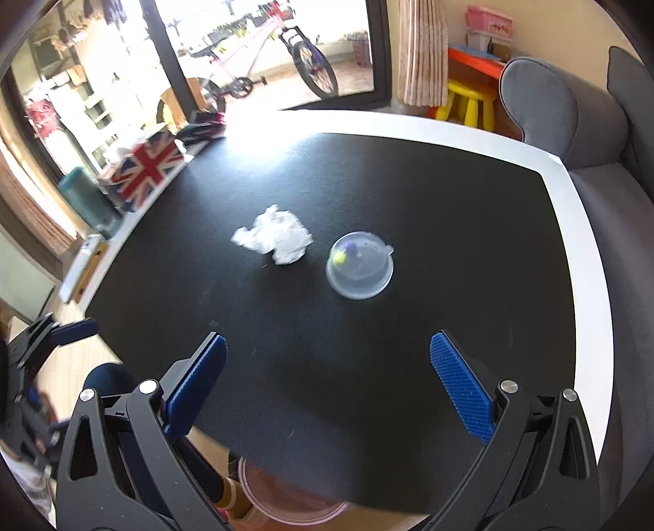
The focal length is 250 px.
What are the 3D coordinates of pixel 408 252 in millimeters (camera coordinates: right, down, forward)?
(79, -12, 235)

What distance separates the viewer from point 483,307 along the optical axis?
19.3 cm

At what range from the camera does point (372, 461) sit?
143 millimetres

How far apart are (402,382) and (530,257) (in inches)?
7.63

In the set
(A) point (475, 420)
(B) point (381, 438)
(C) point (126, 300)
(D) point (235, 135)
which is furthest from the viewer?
(D) point (235, 135)

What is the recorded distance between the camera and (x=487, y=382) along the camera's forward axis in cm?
6.9

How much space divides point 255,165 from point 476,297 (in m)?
0.349

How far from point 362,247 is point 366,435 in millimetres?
155

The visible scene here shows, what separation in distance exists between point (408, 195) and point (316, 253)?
0.130 metres

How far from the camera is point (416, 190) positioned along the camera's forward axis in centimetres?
28.0

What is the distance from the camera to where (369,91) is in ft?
3.986

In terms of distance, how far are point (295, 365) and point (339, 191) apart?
0.203 meters

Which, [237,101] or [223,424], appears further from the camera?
[237,101]

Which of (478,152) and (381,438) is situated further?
(478,152)

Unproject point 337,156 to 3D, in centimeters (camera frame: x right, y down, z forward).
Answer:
(1.5, -15.6, 33.8)

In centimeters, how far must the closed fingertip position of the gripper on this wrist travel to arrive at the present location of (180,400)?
8.2

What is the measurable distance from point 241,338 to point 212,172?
0.993ft

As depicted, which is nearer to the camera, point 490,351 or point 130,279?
point 490,351

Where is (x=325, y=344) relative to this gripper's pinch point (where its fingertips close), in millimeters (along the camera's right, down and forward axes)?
(-2, 29, 72)

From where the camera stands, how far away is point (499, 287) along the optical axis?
0.199 metres

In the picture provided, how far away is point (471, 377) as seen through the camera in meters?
0.073

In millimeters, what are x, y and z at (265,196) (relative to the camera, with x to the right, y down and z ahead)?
(-81, -90, 314)

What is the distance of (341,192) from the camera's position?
29.4 cm

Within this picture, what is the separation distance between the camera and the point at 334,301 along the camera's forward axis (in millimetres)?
220

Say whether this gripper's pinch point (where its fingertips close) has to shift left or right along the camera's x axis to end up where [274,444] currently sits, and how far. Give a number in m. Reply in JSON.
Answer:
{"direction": "left", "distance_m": 0.043}

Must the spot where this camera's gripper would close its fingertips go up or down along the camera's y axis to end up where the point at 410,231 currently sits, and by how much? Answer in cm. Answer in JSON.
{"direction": "up", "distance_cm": 7.1}

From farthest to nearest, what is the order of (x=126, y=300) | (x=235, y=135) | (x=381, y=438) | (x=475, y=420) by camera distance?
(x=235, y=135) → (x=126, y=300) → (x=381, y=438) → (x=475, y=420)
